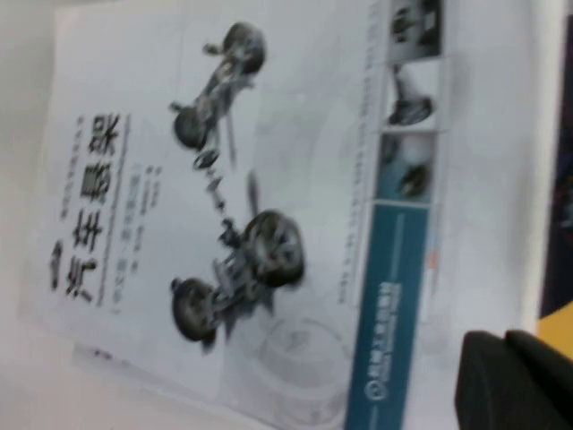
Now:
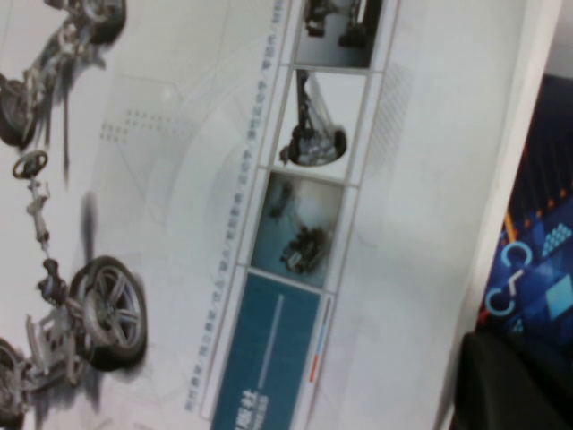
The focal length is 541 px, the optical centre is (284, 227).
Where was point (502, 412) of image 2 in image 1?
on the gripper
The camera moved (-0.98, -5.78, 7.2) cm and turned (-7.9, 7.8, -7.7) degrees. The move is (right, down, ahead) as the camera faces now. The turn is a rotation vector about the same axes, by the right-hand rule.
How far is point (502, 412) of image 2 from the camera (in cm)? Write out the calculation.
Match in image 1: it moves with the camera, so can't triangulate
Depth by eye ≈ 8.5 cm
